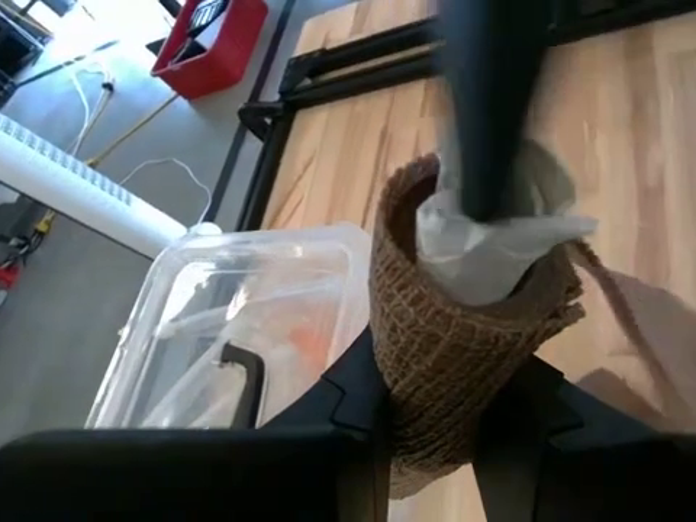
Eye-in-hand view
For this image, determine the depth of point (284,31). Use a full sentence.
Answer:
From the lens, point (284,31) is about 2.247 m away.
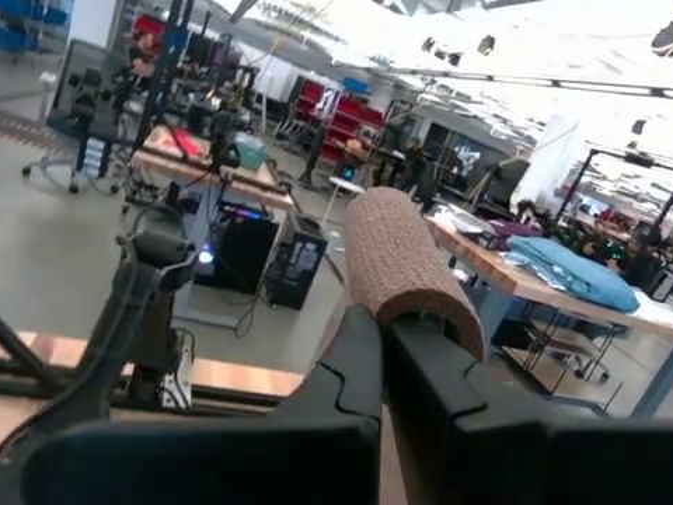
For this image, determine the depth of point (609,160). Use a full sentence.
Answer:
From the lens, point (609,160) is about 3.718 m away.
